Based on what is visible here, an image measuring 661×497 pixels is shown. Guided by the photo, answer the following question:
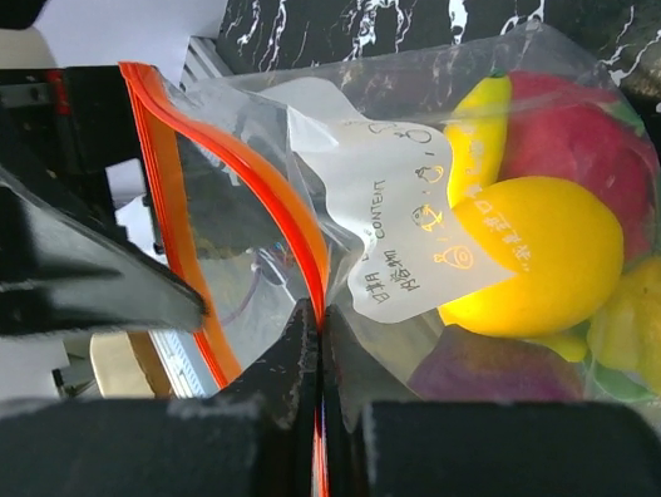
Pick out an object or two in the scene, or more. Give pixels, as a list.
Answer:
- zip-top bag (396, 129)
- fake food (541, 255)

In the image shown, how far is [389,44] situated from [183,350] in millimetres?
646

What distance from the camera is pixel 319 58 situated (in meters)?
0.481

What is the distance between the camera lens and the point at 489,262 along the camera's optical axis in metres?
0.188

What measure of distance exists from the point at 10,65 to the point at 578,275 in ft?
0.851

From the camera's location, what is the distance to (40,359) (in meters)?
2.129

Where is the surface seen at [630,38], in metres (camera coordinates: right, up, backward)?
(0.170, 0.119, -0.277)

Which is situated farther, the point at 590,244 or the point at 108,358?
the point at 108,358

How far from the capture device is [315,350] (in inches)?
4.06

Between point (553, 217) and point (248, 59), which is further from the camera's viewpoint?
point (248, 59)

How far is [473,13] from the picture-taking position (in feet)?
1.143

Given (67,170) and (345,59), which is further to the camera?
(345,59)

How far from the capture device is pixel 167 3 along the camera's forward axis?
622 millimetres

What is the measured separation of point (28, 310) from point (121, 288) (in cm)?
4.2

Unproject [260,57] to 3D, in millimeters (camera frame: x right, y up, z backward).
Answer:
(-81, 219, -560)

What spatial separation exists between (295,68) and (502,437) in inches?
20.57

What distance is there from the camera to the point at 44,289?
19.2 centimetres

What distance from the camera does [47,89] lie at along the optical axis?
0.715 feet
